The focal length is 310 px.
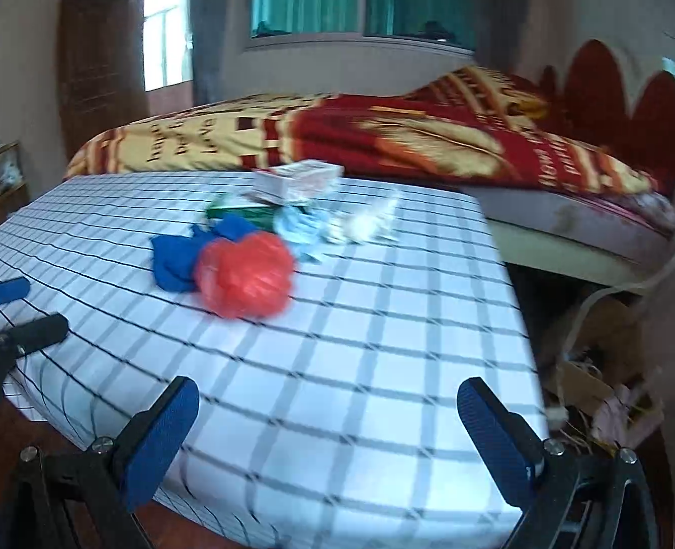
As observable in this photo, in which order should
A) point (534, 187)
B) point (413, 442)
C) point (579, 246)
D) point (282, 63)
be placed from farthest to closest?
point (282, 63), point (579, 246), point (534, 187), point (413, 442)

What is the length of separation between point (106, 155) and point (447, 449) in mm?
1053

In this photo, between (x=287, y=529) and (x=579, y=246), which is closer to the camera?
(x=287, y=529)

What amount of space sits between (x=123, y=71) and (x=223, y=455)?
3130 mm

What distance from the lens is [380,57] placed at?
5.390 feet

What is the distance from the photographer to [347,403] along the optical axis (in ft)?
0.601

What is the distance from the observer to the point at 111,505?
39 millimetres

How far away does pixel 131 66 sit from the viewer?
1839 mm

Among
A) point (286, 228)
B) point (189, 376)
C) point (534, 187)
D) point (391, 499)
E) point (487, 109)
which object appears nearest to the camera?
point (391, 499)

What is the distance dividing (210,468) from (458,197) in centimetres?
51.8

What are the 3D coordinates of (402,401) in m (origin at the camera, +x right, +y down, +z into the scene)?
(0.043, 0.081, 0.184)

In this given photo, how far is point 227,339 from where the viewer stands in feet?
0.747

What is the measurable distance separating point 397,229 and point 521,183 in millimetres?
364

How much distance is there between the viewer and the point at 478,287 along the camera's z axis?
28.5 cm

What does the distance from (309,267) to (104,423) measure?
23.8 centimetres

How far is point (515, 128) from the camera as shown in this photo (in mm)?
859

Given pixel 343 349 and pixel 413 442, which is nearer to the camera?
pixel 413 442

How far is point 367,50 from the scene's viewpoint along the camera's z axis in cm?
163.4

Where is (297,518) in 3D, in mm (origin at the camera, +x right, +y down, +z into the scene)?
(-22, 138, 134)

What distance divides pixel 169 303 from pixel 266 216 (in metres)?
0.155

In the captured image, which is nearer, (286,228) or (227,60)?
(286,228)

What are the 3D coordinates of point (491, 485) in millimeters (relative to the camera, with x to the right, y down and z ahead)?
(90, 119, 130)

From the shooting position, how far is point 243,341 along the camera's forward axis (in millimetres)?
226
